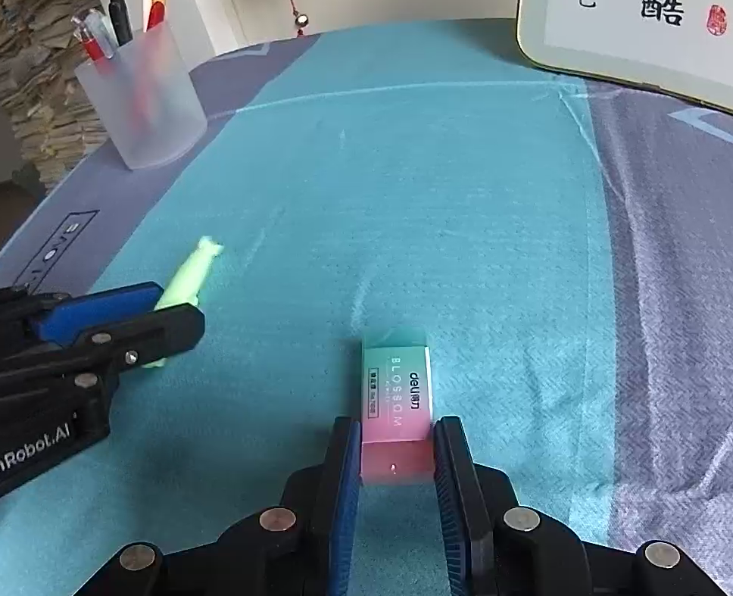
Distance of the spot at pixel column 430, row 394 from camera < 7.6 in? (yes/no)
Yes
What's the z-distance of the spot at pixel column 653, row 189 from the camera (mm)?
175
